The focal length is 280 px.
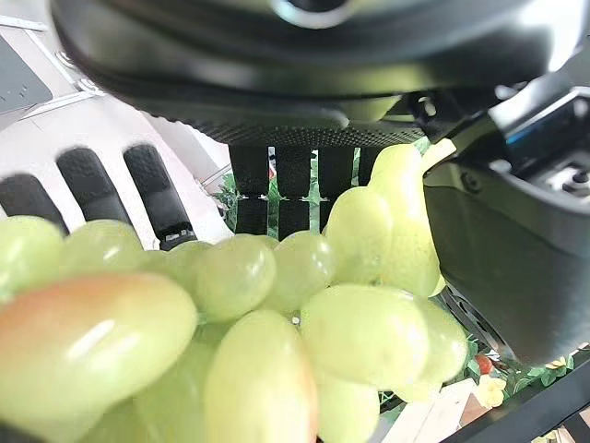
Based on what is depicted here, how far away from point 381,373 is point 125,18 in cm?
7.8

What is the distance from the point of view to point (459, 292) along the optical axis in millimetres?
79

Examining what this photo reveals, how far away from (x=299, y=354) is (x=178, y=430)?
0.031 meters

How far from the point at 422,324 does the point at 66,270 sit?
0.271ft

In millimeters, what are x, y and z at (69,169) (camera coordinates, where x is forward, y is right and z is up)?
(127, -110, 28)

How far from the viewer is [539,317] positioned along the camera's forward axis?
2.38 inches

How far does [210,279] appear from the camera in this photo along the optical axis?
0.206 feet

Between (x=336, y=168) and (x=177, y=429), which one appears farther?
(x=336, y=168)

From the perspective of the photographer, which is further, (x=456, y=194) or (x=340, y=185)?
(x=340, y=185)

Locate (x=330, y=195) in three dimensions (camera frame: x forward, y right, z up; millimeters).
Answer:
(130, 10, 17)

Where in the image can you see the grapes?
[276, 351]

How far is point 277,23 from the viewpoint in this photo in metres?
0.042

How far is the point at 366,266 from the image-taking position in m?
0.076

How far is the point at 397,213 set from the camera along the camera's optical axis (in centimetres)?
7.9

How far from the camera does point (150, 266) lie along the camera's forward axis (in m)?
0.072

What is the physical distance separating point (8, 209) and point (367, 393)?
0.141 metres

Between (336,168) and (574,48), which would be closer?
(574,48)

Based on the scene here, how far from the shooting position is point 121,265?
2.68 inches
